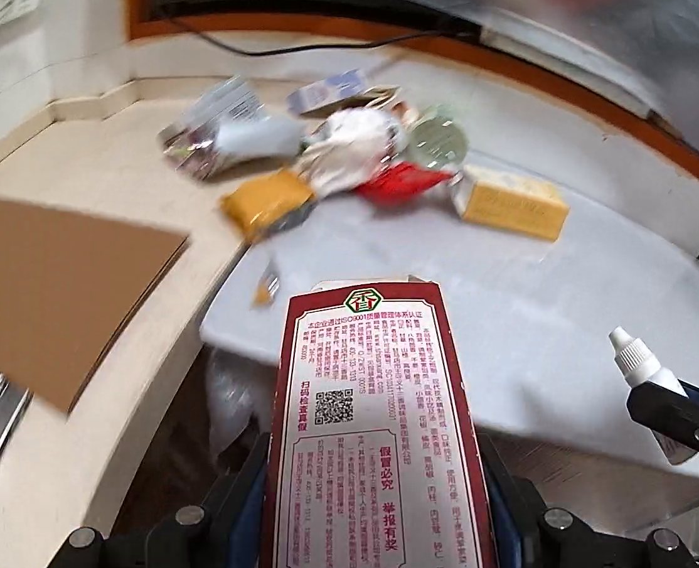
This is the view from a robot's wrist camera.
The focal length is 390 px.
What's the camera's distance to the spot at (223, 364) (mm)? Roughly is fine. 309 millimetres
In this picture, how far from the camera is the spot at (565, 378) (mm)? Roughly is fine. 250 millimetres
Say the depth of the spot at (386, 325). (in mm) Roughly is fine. 129 millimetres
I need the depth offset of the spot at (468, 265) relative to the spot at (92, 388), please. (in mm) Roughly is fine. 120 millimetres
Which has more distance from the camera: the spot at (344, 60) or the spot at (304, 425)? the spot at (344, 60)
